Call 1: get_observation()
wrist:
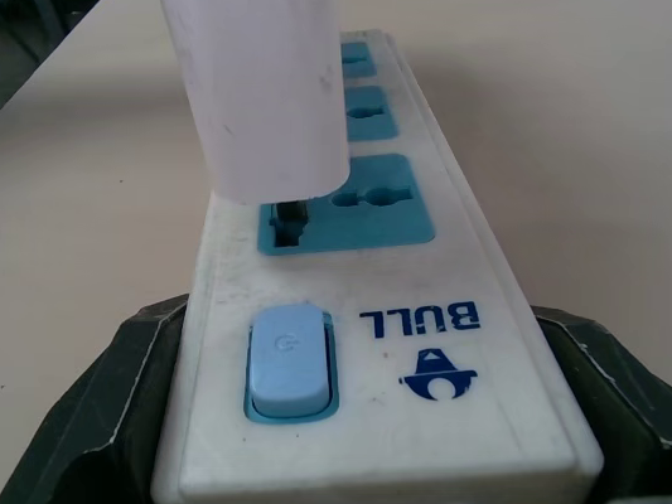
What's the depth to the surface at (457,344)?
7.1 centimeters
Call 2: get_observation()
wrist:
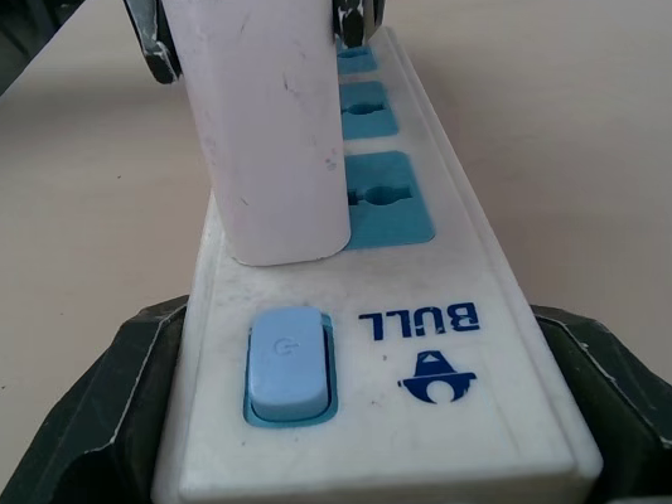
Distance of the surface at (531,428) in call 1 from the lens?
6.2 centimeters
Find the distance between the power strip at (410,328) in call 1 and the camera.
7.4 centimeters
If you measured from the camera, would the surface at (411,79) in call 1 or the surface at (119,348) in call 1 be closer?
the surface at (119,348) in call 1
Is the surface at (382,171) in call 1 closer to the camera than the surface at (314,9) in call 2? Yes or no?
no
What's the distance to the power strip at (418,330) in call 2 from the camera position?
7.5 centimeters
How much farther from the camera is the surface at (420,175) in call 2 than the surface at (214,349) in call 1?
3.4 centimeters
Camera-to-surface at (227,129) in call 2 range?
7.3 centimeters
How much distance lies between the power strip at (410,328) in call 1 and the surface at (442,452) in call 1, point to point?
1.9 centimeters
